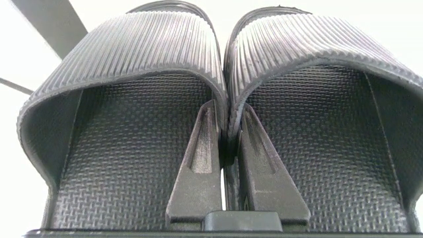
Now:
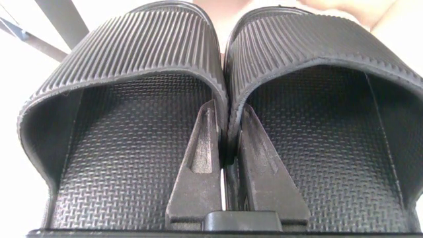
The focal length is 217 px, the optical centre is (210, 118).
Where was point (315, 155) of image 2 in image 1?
moved
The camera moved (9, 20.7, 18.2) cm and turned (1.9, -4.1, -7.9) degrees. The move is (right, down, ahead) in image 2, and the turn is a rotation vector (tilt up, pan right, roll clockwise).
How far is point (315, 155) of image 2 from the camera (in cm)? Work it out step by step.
In image 1: it moved, so can't triangulate
Depth ≈ 12.1 cm
